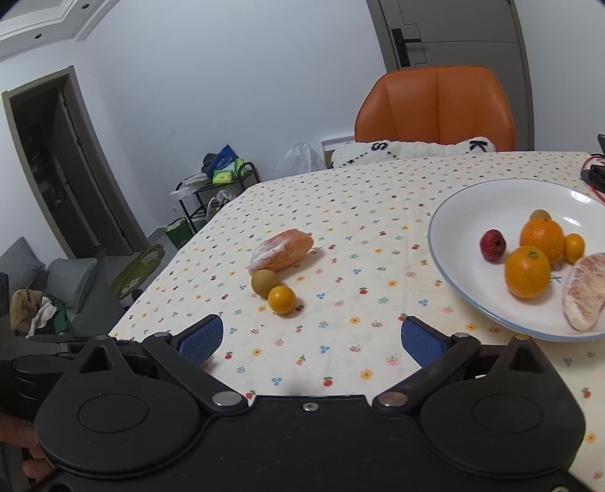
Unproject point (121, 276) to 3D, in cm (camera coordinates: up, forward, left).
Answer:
(-24.1, 221.0, 178.0)

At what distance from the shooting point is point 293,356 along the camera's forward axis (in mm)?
202

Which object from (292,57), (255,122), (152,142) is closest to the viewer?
(292,57)

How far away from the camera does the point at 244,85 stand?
1.590 meters

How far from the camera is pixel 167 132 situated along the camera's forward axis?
1.925 metres

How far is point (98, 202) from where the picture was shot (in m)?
2.246

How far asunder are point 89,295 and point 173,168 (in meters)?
1.343

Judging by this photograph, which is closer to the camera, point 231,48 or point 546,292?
point 546,292

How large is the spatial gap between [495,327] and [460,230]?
0.099 metres

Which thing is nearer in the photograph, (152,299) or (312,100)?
(152,299)

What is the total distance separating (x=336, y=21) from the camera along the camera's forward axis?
48.04 inches

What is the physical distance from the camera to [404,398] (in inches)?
2.24

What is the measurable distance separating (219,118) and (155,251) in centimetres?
137.5

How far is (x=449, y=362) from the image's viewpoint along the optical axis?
71 mm

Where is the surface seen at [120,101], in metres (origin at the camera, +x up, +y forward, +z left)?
(1.321, 1.817, 1.685)

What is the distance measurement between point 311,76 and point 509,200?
159.6cm

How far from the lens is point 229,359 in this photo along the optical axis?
0.214 metres

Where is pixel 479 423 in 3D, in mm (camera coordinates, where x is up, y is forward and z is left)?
(-35, 42, -35)

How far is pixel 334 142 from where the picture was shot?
1.674m

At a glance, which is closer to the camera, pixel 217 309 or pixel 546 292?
pixel 546 292

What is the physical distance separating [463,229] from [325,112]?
1593 millimetres

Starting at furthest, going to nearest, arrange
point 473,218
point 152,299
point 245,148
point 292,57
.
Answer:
point 245,148 → point 292,57 → point 152,299 → point 473,218

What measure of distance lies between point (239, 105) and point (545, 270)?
1.943 meters
